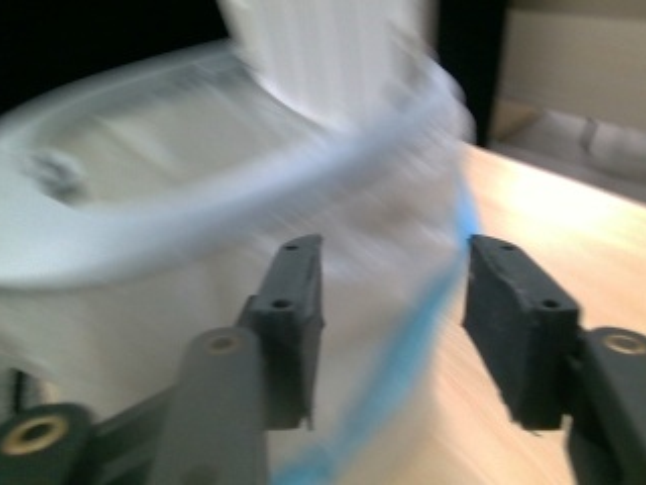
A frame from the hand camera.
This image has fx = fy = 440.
1. please estimate depth for the spot at pixel (344, 283)
I need it in centimetres.
Roughly 15.9 cm from the viewpoint.
2. Could you estimate how far the spot at pixel (273, 219) is from the camera? I need it in centimetres.
The camera is 13.2 cm from the spot at pixel (273, 219).
3. Length of the straight line joining the spot at pixel (198, 207) and the spot at pixel (362, 328)? I need it in centimetres.
The distance is about 8.3 cm.
4. The spot at pixel (140, 116) is how far from the camera? I need it in centimetres.
Roughly 27.1 cm.
